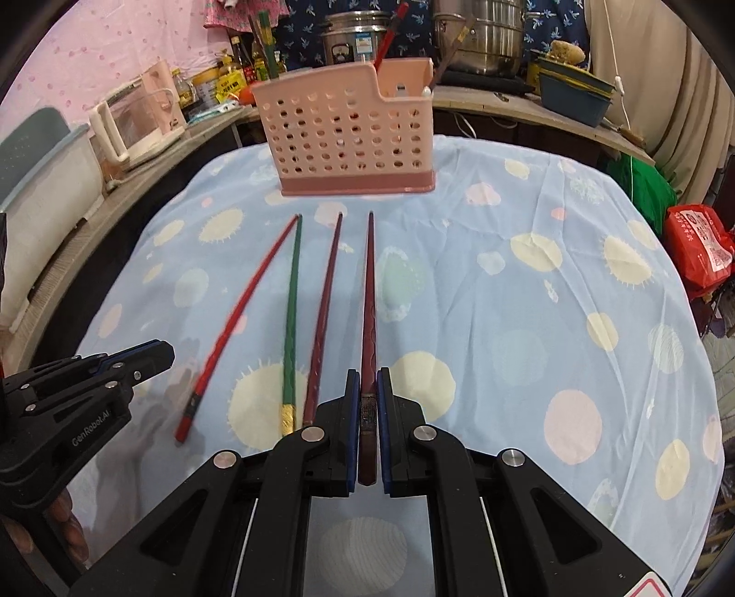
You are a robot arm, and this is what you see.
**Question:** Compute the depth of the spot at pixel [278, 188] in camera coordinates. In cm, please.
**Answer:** 33.2 centimeters from the camera.

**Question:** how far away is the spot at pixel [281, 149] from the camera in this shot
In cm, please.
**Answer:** The spot at pixel [281, 149] sits about 27.1 centimeters away.

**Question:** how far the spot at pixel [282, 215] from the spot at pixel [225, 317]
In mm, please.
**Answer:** About 135 millimeters, straight-line.

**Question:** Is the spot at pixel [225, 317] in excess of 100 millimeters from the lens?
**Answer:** yes

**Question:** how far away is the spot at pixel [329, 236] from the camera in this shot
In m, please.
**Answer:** Estimated at 0.256 meters.

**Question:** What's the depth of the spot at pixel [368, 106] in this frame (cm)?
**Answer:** The camera is 21.7 centimeters from the spot at pixel [368, 106].

